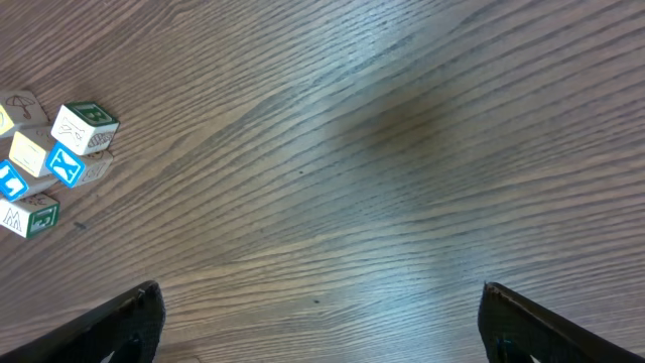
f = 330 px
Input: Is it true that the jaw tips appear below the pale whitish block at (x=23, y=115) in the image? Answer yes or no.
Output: Yes.
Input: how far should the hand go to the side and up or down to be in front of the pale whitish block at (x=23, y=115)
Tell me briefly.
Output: 25.0 centimeters left and 0.8 centimeters up.
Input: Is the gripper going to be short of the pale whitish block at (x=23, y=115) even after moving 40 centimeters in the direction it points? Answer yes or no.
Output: No.
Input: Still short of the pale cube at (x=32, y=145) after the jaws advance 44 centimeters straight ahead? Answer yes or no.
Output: No.
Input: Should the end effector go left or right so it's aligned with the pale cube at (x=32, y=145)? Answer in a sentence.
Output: I'd say left.
